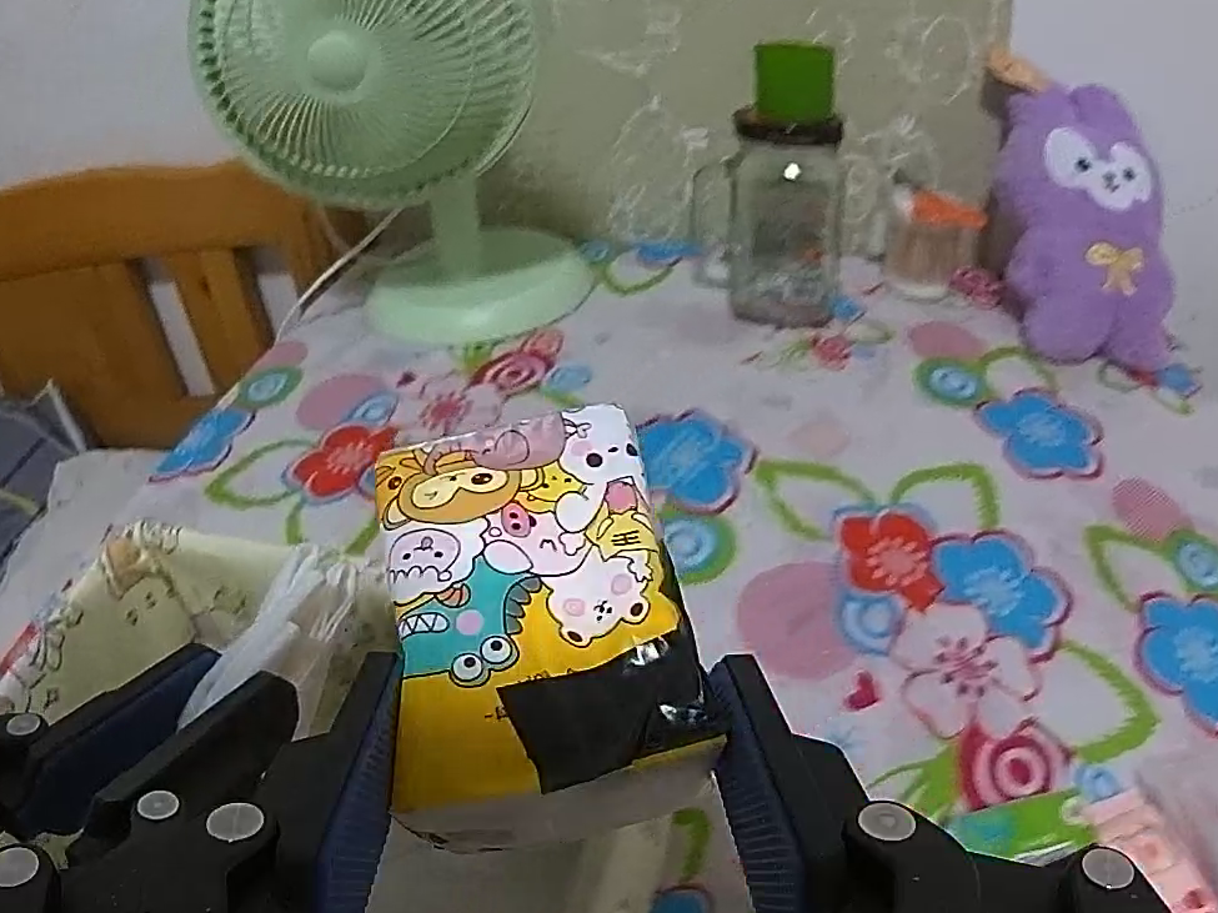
- Judging by the image, how wide do you think the yellow cartoon-print tissue pack is?
a. 1.7 inches b. 2.4 inches
- a
- Not the pixel distance, the real one: how far is the purple plush toy at 1088,275 from the yellow cartoon-print tissue pack at 554,708?
a. 33.5 inches b. 19.6 inches c. 98.3 inches d. 57.4 inches
- b
- Could you check which is nearer to the camera, the yellow cartoon-print tissue pack or the wooden headboard?
a. the yellow cartoon-print tissue pack b. the wooden headboard
- a
